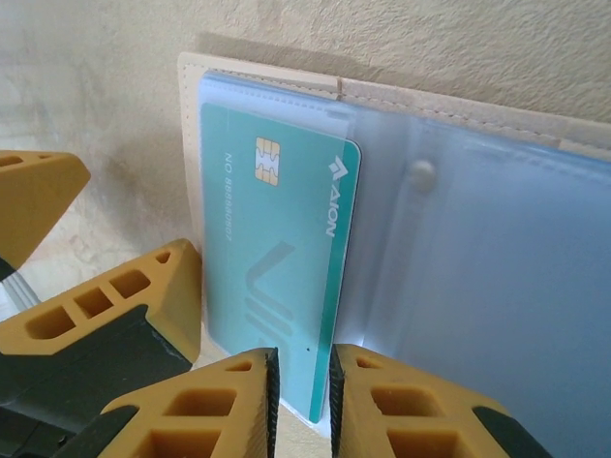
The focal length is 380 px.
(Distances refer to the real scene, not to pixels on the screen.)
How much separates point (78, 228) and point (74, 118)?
80mm

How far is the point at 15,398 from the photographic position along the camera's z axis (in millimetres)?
86

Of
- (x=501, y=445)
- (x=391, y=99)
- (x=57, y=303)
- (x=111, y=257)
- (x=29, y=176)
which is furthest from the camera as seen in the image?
(x=111, y=257)

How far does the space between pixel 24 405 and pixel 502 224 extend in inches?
4.43

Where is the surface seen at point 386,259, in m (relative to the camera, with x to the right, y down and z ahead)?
(0.019, 0.007, 0.090)

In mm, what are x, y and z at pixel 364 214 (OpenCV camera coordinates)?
(14, -3, 89)

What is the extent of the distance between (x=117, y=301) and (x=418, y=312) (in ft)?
0.277

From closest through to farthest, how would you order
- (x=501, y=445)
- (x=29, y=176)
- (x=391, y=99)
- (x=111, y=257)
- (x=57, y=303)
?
(x=501, y=445) < (x=391, y=99) < (x=57, y=303) < (x=29, y=176) < (x=111, y=257)

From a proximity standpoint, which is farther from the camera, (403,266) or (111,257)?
(111,257)

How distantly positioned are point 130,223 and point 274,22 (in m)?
0.136

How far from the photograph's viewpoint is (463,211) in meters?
0.076

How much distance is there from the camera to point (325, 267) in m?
0.099

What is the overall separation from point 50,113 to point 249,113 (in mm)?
193

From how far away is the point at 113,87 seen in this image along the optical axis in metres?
0.164

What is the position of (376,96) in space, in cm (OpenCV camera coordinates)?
(1.5, -2.9, 8.3)

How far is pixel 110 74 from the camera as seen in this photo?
0.533 ft

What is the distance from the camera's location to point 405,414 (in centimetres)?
7.4

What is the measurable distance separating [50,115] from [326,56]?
0.705 ft

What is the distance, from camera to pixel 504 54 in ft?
0.214

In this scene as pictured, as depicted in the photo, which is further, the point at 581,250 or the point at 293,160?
the point at 293,160

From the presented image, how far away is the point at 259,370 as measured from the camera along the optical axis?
0.077 m

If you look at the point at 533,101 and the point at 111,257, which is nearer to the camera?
the point at 533,101

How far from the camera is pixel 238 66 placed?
0.108 metres
